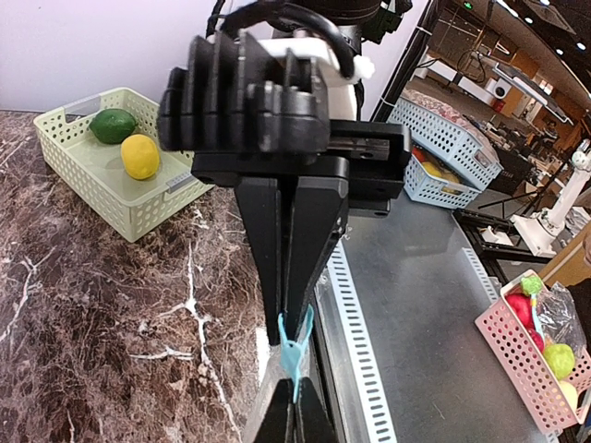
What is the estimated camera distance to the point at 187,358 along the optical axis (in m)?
0.318

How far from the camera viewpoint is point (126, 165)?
1.491ft

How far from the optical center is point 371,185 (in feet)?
0.491

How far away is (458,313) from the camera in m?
0.496

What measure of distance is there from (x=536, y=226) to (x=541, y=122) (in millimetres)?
4071

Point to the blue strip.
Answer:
(295, 355)

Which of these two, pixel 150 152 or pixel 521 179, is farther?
pixel 521 179

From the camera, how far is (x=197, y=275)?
400 mm

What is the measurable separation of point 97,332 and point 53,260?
0.404 feet

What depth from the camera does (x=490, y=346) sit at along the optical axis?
45.4 cm

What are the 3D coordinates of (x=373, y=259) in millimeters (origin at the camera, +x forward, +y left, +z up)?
(525, -146, -63)

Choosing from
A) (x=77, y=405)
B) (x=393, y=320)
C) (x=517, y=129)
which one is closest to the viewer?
(x=77, y=405)

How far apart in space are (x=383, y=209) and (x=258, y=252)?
7.4cm

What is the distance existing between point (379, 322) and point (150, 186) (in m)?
0.413

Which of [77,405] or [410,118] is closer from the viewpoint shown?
[77,405]

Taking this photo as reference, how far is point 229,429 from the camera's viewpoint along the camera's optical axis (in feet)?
0.906

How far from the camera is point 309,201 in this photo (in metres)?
0.126

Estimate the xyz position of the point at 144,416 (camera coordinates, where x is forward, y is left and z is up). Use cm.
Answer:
(25.6, 14.4, -19.5)
